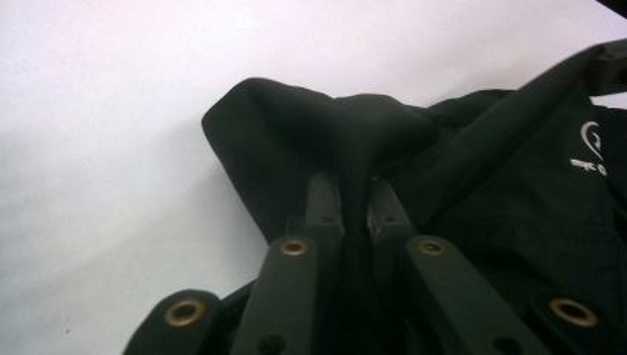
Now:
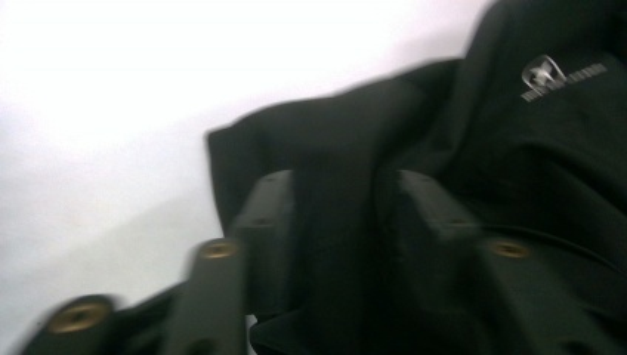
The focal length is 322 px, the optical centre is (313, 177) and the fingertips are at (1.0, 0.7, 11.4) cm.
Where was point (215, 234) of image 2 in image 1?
[222, 246]
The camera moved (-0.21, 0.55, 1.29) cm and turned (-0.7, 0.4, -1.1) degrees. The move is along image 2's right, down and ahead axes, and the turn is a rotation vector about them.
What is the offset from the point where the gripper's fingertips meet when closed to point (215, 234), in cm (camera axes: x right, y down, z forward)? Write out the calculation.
Same point in image 1: (222, 246)
Lens distortion: small
With the camera's turn undone = (222, 246) rotated by (0.7, -0.4, 1.1) degrees = (219, 240)
Disparity in y = 240 - 234 = 6 px, too small to triangulate
Depth by eye ~ 15.0 cm
Right of the camera = (x - centre x) * depth / focal length = (215 - 313) * 15.0 / 322 = -4.6 cm
Down from the camera = (y - centre y) * depth / focal length = (234 - 177) * 15.0 / 322 = 2.7 cm
Offset = (right, down, depth) - fingertips = (-4.6, 2.7, 15.0) - (1.0, 0.7, 11.4) = (-5.6, 2.0, 3.6) cm
Between the fingers? no
